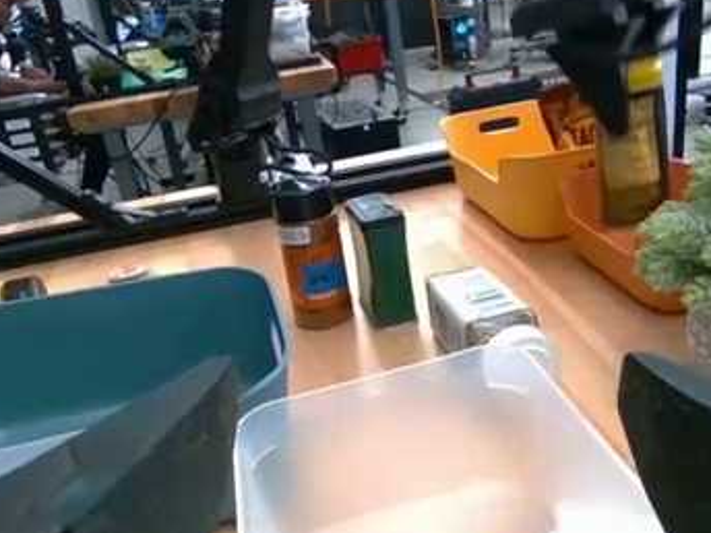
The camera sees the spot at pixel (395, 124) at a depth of 303 centimetres.
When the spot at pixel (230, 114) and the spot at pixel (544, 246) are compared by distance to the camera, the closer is the spot at pixel (544, 246).
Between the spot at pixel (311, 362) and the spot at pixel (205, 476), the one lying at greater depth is the spot at pixel (311, 362).
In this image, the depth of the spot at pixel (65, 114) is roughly 159 centimetres.
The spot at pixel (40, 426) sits 41 centimetres from the camera.
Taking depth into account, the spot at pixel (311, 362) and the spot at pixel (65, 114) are 138 centimetres apart.
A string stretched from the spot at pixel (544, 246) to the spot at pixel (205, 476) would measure 51 centimetres.
